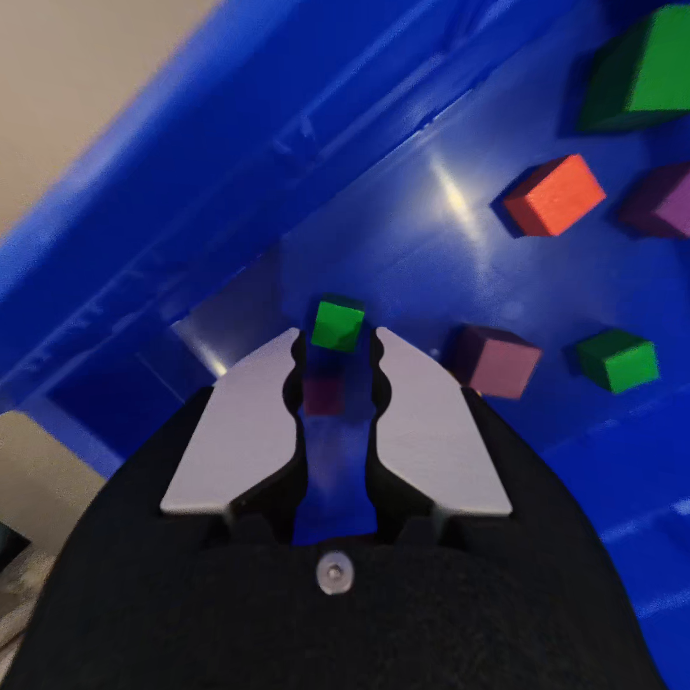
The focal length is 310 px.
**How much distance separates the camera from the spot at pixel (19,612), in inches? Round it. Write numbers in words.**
Nine inches.

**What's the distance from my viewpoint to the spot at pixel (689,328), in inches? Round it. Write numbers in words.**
Six inches.

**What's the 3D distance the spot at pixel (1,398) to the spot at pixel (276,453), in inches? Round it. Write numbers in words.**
Four inches.

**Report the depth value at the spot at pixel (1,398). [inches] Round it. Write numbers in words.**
Four inches.

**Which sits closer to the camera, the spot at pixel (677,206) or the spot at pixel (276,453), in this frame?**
The spot at pixel (276,453).

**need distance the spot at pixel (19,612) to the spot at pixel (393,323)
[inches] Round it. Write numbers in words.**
Fourteen inches.

